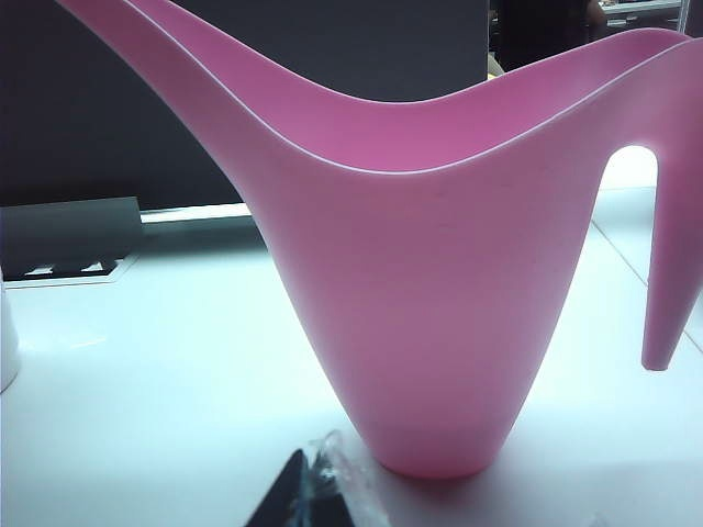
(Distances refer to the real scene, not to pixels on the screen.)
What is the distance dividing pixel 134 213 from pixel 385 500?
50.0 cm

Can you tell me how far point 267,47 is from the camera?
0.52m

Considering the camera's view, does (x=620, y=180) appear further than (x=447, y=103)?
Yes

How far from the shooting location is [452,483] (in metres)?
0.27

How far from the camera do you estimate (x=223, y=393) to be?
0.35 metres

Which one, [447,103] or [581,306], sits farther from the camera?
[581,306]

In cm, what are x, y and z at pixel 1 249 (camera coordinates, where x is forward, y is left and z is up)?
(64.7, 46.0, 1.6)

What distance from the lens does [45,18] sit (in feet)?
1.74

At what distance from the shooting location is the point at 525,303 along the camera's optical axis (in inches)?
7.35

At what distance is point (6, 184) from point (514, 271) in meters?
0.68

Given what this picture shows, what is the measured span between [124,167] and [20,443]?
1.207 ft

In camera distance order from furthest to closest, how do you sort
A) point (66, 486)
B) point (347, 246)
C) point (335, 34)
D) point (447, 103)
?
1. point (335, 34)
2. point (66, 486)
3. point (447, 103)
4. point (347, 246)

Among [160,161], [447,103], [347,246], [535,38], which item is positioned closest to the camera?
[347,246]

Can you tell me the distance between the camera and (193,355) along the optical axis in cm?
40.0

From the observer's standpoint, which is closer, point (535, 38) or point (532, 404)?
point (532, 404)

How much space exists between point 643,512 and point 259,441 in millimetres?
212

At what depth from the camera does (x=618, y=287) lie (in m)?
0.42

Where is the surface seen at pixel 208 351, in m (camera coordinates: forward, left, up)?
(0.402, 0.120, -0.072)

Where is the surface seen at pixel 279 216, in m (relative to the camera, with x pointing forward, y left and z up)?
(0.169, 0.026, 0.015)

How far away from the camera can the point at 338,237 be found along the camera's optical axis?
164 mm

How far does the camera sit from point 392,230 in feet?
0.52

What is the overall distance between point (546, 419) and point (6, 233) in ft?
2.19

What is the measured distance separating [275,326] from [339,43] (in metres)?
0.30
